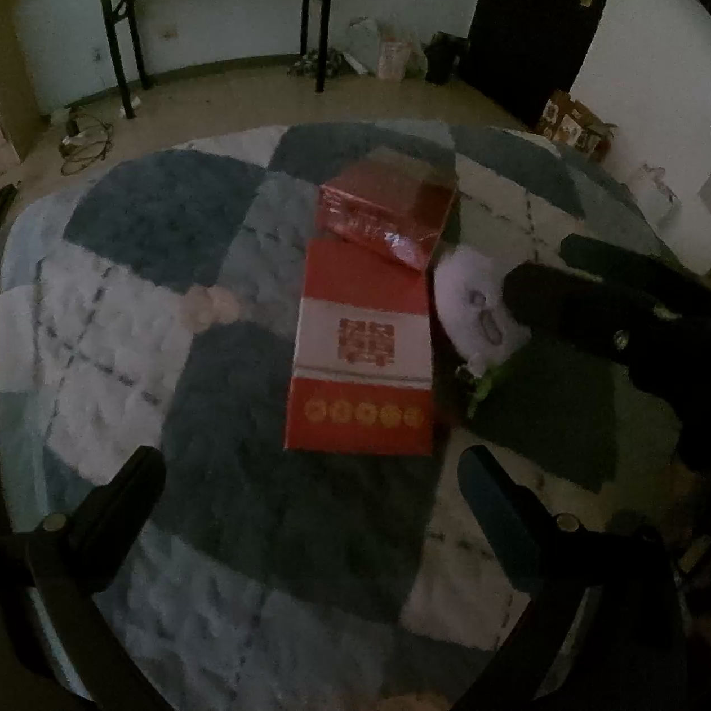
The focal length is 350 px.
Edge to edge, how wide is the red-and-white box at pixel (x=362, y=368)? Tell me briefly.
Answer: It's about 56 mm across.
